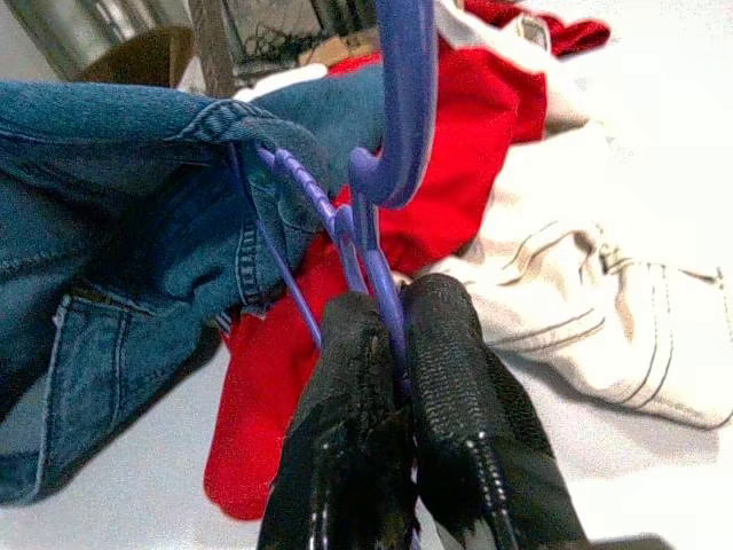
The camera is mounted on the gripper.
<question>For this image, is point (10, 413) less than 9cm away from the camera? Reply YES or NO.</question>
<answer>NO</answer>
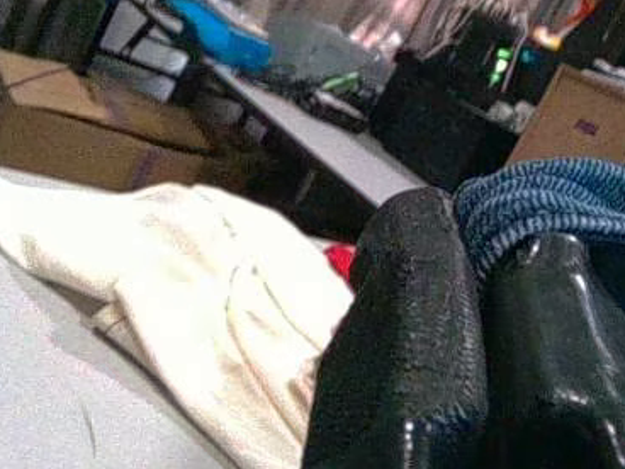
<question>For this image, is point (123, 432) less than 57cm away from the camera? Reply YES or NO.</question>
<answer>YES</answer>
